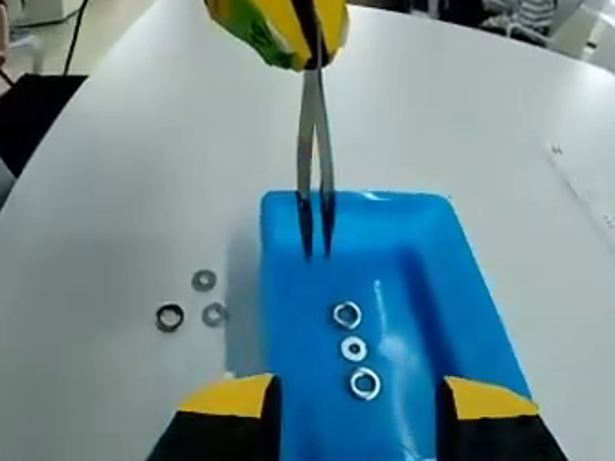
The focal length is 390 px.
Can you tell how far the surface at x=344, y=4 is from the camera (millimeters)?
It's 114 mm away.
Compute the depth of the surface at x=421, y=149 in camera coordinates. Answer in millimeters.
Roughly 374 mm.
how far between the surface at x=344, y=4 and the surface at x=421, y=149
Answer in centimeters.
About 28.0 cm.
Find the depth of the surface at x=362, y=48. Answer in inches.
21.3 in, roughly.
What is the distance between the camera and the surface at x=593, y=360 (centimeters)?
Maybe 22.2 cm.
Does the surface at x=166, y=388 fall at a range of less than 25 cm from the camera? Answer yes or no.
yes
